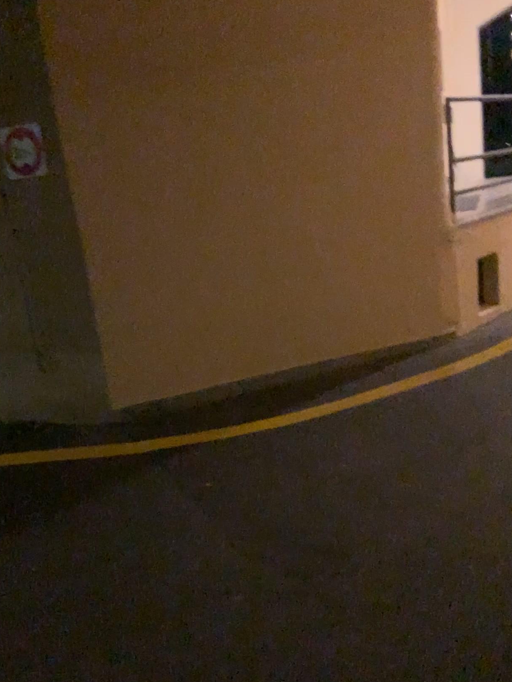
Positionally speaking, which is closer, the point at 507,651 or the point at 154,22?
the point at 507,651

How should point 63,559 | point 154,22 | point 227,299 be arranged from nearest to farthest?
point 63,559
point 154,22
point 227,299

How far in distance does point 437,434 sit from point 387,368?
1198 millimetres

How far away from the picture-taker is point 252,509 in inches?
118

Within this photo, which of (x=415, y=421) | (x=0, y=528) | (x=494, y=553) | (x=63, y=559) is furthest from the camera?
(x=415, y=421)

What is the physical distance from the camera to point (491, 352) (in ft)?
15.1

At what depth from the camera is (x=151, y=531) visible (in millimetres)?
2921

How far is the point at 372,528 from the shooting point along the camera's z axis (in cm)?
273

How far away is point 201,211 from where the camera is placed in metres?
4.29

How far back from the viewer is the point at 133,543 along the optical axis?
2838 millimetres

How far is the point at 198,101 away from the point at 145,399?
193cm

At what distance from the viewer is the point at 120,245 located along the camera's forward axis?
409 cm

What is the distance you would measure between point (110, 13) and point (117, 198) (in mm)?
1048

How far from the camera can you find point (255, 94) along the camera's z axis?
14.1 feet

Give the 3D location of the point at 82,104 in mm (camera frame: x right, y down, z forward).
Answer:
(-1007, -1376, 3835)

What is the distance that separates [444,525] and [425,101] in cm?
343

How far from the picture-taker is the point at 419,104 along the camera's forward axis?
492cm

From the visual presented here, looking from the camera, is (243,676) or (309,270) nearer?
(243,676)

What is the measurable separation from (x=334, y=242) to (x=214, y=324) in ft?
3.48

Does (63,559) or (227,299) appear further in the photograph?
(227,299)

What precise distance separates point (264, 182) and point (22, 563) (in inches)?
110

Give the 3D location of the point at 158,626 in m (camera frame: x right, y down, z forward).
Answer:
(-0.34, 0.99, 2.31)

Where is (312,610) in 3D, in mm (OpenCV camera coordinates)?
(192, 921, 2283)
